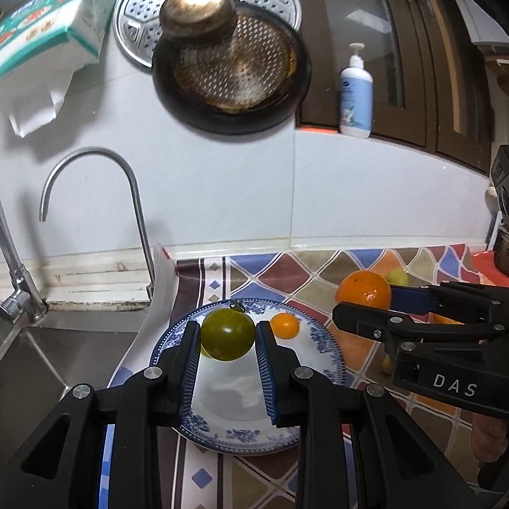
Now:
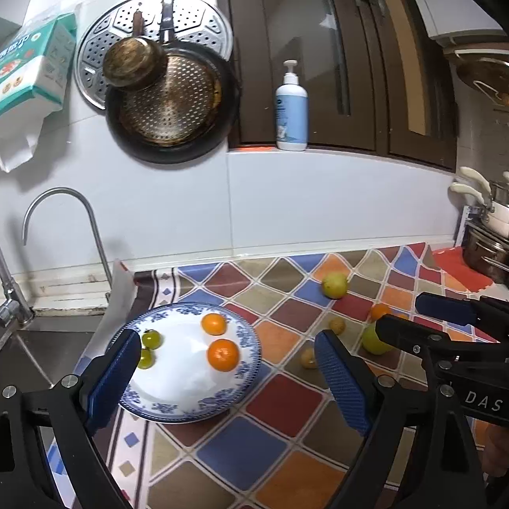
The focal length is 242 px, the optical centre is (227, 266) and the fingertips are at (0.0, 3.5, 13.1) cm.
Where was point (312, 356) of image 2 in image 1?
[390, 362]
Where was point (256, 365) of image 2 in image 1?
[342, 374]
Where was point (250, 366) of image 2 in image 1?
[335, 376]
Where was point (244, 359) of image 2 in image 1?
[326, 367]
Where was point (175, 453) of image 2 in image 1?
[262, 489]
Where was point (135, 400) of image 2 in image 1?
[201, 427]
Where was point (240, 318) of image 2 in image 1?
[311, 319]
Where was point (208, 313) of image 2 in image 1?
[276, 312]
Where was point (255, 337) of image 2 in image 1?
[333, 341]
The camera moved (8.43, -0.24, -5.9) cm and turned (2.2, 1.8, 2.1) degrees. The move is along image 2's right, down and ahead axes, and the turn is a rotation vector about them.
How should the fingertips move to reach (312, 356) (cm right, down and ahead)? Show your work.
In image 1: (390, 362)
Lens distortion: too large to triangulate
Depth by eye ≈ 27.0 cm
Right of the camera ≈ 10.4 cm
Down from the camera ≈ 11.0 cm
From the fingertips = (right, down, depth) - fingertips = (10.4, 11.0, 27.0) - (0.0, 3.5, 13.1) = (10.4, 7.5, 13.9) cm
Would closing now pinch that exact spot? no
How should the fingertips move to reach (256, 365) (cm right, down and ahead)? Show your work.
In image 1: (342, 374)
Lens distortion: too large to triangulate
Depth by eye ≈ 27.8 cm
Right of the camera ≈ 3.6 cm
Down from the camera ≈ 12.1 cm
From the fingertips = (right, down, depth) - fingertips = (3.6, 12.1, 27.8) - (0.0, 3.5, 13.1) = (3.6, 8.6, 14.7) cm
Would closing now pinch that exact spot? no
